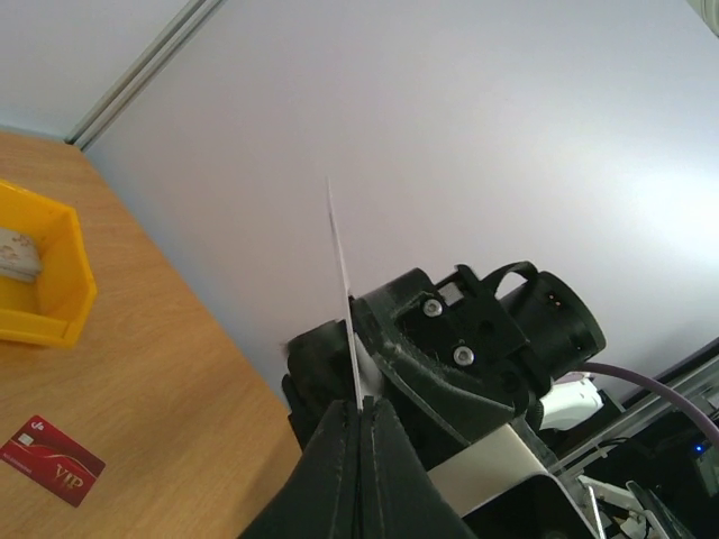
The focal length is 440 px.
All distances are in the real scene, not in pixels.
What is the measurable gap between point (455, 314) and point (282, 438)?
0.616 m

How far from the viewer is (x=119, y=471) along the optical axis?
45.5 centimetres

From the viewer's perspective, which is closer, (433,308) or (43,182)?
(433,308)

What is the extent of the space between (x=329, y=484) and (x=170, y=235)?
2.746ft

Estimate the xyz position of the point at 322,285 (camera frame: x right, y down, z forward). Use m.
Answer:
(-0.059, 0.035, 0.785)

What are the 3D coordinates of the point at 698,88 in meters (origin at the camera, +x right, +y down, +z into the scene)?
(0.522, -0.272, 0.665)

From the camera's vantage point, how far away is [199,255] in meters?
0.812

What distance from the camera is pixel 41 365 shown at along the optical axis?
464 mm

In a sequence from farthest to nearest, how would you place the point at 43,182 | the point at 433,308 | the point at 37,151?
the point at 37,151 → the point at 43,182 → the point at 433,308

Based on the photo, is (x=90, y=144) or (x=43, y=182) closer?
(x=43, y=182)

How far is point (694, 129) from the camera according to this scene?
672 millimetres

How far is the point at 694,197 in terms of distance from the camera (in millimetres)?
682

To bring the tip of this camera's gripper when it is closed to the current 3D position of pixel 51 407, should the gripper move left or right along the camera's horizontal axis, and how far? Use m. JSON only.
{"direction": "left", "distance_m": 0.311}

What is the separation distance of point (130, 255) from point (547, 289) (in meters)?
0.674

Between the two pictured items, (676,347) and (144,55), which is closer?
(676,347)

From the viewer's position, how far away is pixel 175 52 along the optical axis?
0.788 meters

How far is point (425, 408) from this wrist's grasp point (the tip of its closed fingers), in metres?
0.046

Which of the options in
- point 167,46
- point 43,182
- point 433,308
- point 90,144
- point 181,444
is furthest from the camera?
point 90,144

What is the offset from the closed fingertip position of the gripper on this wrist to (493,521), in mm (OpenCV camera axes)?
(47, 54, 55)

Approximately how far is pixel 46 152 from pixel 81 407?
18.82 inches

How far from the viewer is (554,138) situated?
70.2cm

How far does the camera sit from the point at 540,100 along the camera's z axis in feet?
2.297

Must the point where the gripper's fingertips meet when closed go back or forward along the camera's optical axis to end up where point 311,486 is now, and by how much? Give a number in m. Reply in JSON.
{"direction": "back", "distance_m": 0.036}

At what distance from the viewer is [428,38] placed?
71.7cm

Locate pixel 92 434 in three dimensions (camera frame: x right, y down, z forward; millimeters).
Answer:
(-277, 177, 459)

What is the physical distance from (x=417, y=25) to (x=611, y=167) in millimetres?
389

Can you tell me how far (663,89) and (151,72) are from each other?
85.8cm
